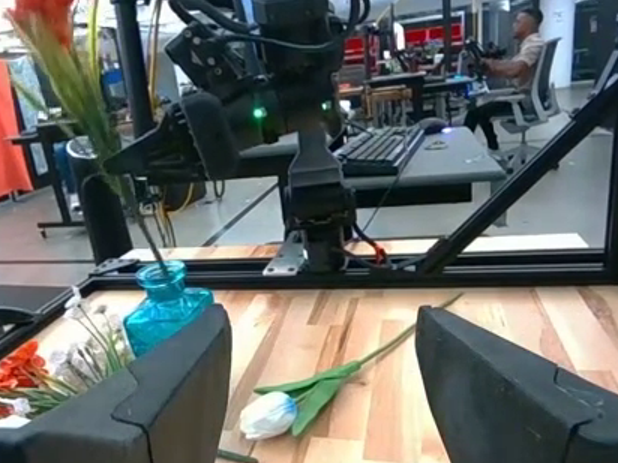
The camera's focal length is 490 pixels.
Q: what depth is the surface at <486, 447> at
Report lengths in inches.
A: Roughly 3.1in from the viewpoint.
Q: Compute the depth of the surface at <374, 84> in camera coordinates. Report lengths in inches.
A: I'd say 134.3in.
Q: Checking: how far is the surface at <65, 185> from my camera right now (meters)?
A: The surface at <65, 185> sits about 4.083m away.
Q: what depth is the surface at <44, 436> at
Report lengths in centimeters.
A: It's about 3.6cm away.
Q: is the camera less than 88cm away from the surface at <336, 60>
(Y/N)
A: Y
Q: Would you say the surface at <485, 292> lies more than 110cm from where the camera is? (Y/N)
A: N
